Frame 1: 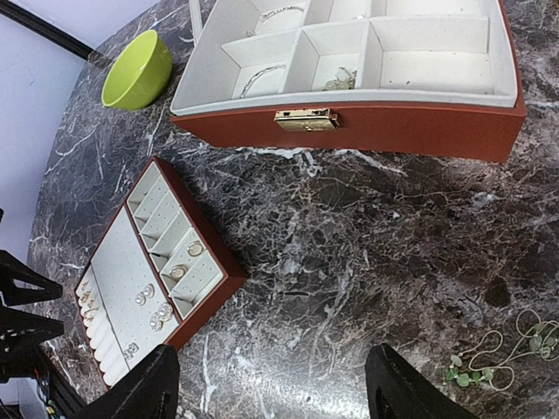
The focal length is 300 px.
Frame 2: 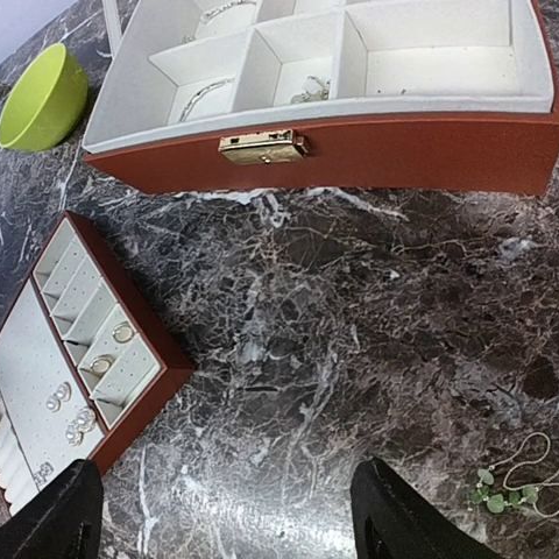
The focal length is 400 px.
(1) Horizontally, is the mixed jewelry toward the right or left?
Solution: Right
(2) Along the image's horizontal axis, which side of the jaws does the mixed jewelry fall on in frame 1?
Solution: Right
